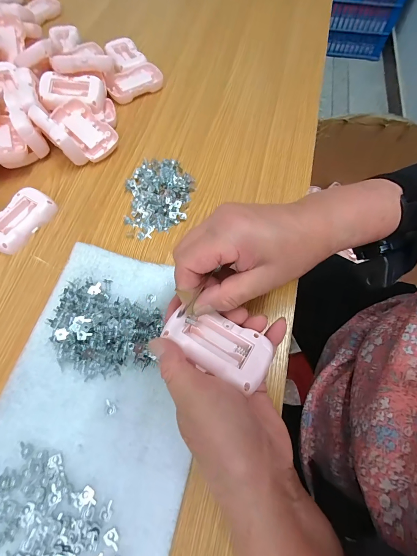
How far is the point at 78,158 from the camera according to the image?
371 mm

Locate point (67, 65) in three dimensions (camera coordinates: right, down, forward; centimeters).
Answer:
(-20.2, -30.5, 40.0)

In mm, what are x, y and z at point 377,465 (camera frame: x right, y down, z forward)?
(141, 156, 233)

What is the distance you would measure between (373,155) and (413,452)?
1021 mm

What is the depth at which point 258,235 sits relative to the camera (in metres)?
0.192

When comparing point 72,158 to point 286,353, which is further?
point 72,158

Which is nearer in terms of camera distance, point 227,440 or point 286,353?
point 227,440

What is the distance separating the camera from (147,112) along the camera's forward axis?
17.05 inches

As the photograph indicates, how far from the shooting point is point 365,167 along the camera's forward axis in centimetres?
102.0

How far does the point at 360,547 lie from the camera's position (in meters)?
0.176

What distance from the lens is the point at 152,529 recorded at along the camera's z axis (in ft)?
0.724

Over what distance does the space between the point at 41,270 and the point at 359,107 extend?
1929 mm

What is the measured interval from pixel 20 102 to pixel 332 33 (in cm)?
189.7

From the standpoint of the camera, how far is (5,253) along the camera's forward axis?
333 mm

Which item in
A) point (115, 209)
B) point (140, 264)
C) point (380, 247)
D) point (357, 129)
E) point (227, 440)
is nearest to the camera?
point (227, 440)

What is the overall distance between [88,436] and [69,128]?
1.244 feet

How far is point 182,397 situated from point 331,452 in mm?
219

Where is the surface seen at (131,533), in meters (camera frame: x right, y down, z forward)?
(-0.061, 0.203, 0.221)

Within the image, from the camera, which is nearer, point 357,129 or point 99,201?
point 99,201

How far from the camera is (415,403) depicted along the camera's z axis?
0.225m

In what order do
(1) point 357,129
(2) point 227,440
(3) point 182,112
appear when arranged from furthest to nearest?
1. (1) point 357,129
2. (3) point 182,112
3. (2) point 227,440

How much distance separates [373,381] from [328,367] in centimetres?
6.9

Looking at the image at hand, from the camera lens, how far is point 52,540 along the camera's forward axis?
0.218 meters
